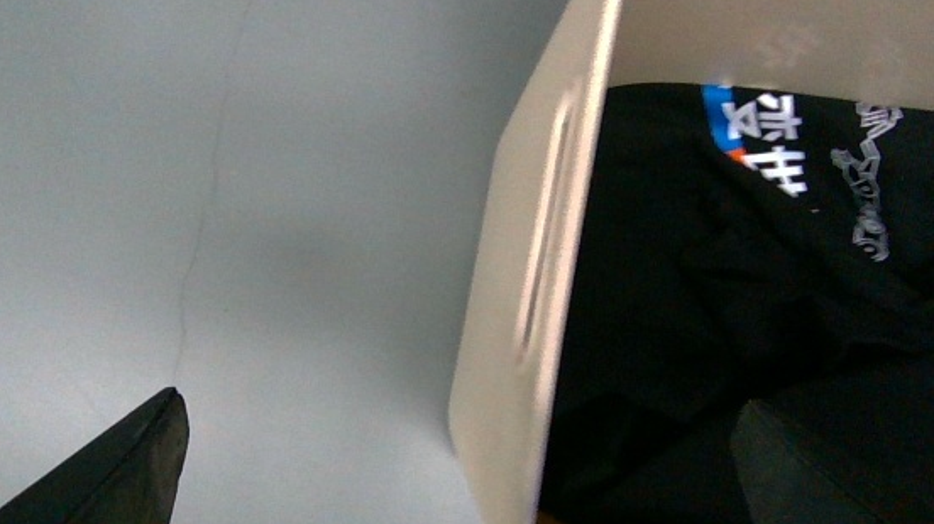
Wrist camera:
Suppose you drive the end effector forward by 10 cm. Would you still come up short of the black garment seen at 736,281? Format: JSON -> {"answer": true}
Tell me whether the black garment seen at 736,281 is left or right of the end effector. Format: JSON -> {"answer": "right"}
